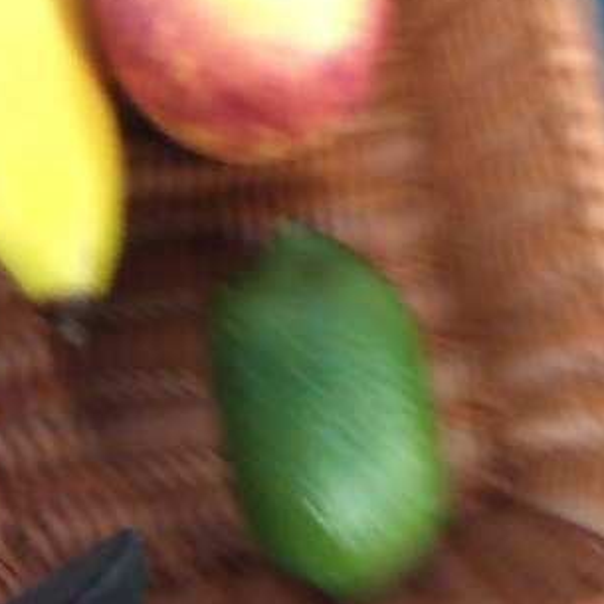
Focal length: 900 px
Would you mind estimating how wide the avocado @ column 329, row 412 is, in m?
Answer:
0.050m
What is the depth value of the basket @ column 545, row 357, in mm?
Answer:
239mm
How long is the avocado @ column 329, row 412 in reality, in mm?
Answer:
89mm
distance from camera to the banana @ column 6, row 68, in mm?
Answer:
206mm
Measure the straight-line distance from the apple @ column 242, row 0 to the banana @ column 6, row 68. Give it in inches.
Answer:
2.2in
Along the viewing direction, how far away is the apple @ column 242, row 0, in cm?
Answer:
19.8cm
